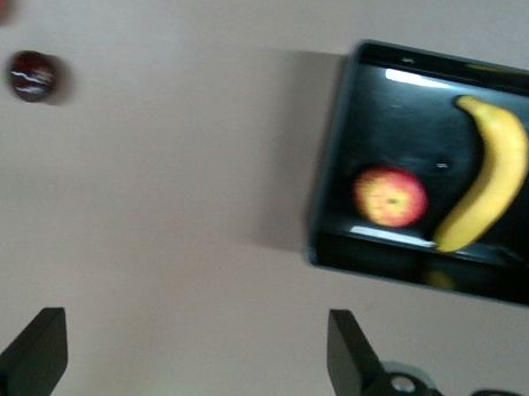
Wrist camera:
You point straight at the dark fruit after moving 0.213m left and 0.133m up.
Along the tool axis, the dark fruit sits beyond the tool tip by 0.359m.
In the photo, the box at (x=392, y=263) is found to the right of the gripper.
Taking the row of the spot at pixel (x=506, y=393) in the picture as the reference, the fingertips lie above it.
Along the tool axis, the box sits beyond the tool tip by 0.353m.
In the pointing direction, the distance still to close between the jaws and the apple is 0.328m.
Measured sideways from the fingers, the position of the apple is 0.193m right.
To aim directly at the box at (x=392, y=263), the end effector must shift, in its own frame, down.
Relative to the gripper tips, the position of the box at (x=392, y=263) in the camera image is higher.
